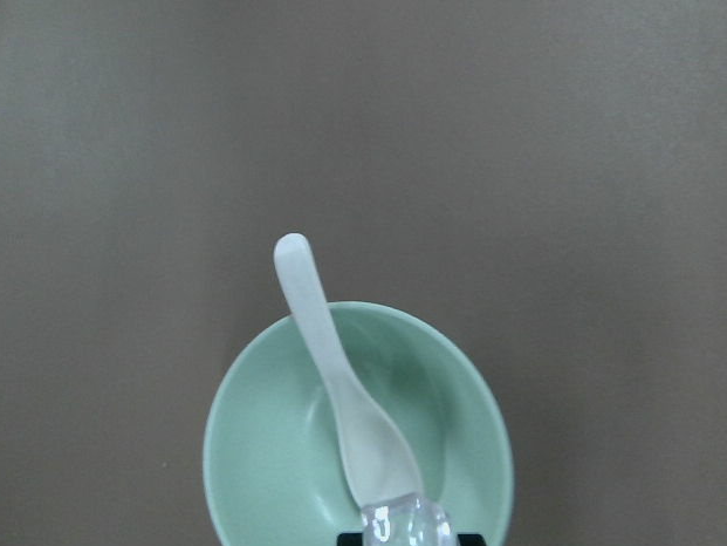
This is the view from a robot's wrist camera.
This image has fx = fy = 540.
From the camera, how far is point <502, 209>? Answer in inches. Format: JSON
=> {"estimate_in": 11.2}
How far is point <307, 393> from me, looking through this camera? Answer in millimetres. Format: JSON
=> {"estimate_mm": 276}
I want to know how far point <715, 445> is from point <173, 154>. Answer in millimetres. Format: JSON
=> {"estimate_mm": 338}
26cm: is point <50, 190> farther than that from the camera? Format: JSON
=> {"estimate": true}
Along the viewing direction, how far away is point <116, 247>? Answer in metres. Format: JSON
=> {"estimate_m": 0.351}
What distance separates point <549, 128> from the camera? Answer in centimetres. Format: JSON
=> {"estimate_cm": 28.5}
